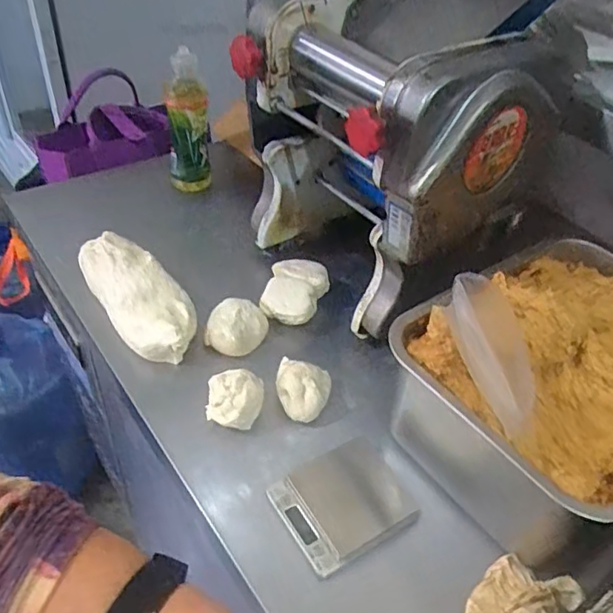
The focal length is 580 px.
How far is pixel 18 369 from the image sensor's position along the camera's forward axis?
121.2 centimetres

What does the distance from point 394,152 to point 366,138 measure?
3.8cm

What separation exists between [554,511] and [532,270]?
0.950 feet

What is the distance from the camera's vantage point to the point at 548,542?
542mm

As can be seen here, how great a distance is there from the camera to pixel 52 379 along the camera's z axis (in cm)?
123.7

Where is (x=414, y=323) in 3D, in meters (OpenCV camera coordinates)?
(0.112, 0.018, 0.600)

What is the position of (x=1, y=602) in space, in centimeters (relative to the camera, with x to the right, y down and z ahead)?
(-13.5, 13.2, 25.8)

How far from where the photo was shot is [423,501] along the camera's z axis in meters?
0.605

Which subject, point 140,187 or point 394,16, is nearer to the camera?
point 394,16

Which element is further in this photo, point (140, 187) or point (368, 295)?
point (140, 187)

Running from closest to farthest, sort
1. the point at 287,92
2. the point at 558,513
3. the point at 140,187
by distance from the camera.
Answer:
the point at 558,513 → the point at 287,92 → the point at 140,187

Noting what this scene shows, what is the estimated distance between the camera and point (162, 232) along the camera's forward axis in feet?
3.274

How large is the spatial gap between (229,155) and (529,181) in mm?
541

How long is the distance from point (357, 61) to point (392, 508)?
587mm

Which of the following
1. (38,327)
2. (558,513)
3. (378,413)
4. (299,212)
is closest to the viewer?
(558,513)

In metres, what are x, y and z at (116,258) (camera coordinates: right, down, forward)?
(-0.257, -0.065, 0.783)

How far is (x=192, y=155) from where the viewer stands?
1.046 meters

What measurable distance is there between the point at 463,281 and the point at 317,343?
33.7cm

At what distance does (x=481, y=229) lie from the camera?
724 millimetres

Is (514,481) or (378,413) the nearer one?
(514,481)

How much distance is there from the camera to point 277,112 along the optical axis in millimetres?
771

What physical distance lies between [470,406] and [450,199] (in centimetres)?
21.9

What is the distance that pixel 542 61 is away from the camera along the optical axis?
651mm
